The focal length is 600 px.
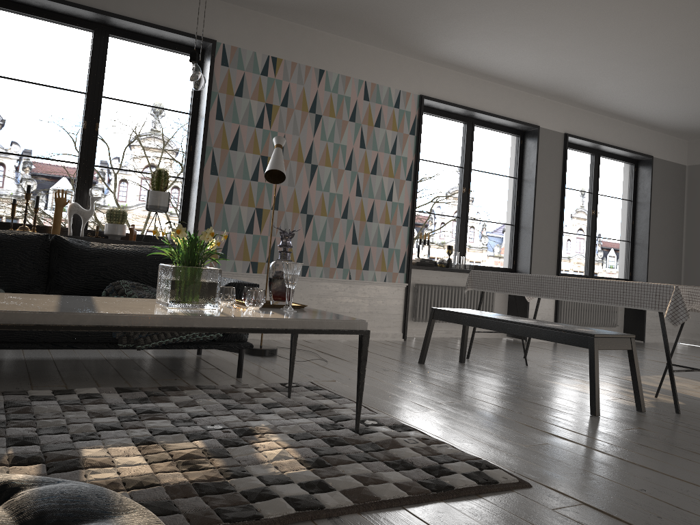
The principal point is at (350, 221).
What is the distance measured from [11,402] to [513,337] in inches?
232

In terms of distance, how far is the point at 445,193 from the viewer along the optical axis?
4635cm

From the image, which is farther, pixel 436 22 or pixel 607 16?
pixel 436 22

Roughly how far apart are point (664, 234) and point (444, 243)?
37.6 meters

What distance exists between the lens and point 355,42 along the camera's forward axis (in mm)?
6126

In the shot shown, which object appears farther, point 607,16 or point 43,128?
point 43,128

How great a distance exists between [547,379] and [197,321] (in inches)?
128

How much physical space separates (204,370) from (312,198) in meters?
2.36

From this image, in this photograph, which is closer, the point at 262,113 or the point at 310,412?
the point at 310,412

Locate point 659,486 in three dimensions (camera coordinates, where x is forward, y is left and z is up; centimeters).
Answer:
(231, -118, -101)

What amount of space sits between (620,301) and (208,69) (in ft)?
12.5

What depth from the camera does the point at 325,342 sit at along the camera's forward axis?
18.7 feet

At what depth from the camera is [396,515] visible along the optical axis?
1.84m

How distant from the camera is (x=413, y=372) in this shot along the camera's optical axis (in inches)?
173

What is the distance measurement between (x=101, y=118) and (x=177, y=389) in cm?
3402

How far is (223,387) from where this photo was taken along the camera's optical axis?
331 centimetres

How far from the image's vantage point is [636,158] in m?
8.63

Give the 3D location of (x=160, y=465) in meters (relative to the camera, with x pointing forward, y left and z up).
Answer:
(2.03, 0.64, -0.82)

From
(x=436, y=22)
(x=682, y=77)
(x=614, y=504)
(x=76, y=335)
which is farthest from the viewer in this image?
(x=682, y=77)

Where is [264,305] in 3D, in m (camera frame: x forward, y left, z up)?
(2.89, 0.41, -0.40)

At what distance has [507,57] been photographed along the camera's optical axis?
6.24 meters

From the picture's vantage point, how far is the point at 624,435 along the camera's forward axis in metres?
3.05

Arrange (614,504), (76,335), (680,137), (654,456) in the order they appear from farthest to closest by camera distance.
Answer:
1. (680,137)
2. (76,335)
3. (654,456)
4. (614,504)
